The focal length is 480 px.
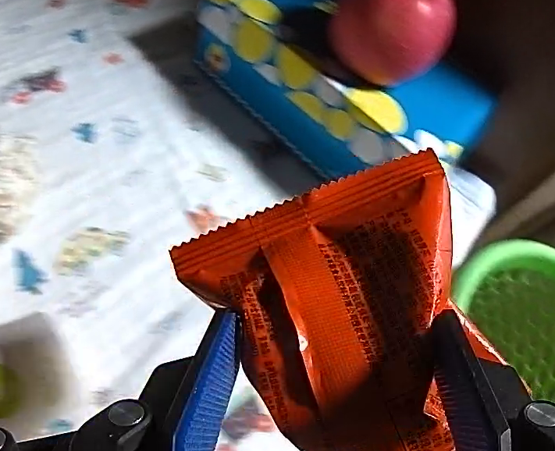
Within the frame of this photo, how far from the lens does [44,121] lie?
0.317 meters

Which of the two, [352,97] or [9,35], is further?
[9,35]

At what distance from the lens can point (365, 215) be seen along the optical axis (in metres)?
0.129

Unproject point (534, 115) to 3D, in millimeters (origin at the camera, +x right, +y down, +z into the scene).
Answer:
(229, -98, 380)

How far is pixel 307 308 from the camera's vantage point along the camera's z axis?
11.8 centimetres

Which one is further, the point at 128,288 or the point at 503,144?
the point at 503,144

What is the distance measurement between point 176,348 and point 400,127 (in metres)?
0.201

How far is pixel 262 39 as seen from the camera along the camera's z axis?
0.326 metres

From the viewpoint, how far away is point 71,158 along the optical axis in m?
0.311

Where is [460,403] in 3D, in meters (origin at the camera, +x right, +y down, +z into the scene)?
(0.036, 0.037, 0.088)

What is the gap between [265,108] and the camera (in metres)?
0.372

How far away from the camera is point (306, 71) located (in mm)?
318

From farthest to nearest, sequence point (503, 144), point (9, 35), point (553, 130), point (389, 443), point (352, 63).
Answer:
point (503, 144) > point (553, 130) > point (9, 35) > point (352, 63) > point (389, 443)

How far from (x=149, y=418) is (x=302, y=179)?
305 mm

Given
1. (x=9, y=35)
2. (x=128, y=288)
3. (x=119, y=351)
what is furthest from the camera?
(x=9, y=35)

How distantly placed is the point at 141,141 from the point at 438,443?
11.57 inches

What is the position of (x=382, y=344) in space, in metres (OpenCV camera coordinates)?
(0.025, 0.029, 0.114)

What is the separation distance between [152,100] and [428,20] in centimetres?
21.5

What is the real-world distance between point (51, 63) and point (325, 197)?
0.315 meters

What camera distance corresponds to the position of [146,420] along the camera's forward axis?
7.9 centimetres

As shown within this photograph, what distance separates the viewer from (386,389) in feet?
0.356

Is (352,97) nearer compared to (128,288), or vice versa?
(128,288)

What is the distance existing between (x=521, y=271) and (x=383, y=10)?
243 mm
